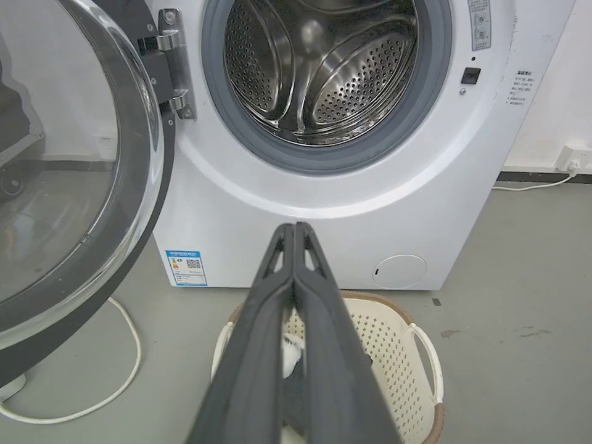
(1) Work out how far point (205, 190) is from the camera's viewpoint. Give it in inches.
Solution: About 20.1 inches.
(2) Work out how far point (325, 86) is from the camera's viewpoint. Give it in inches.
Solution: About 28.5 inches.
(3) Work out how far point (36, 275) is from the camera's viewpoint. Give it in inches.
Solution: About 11.6 inches.
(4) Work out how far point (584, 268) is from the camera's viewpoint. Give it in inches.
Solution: About 30.7 inches.
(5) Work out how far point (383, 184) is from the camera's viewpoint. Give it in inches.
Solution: About 20.4 inches.
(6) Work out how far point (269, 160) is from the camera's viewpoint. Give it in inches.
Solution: About 19.7 inches.
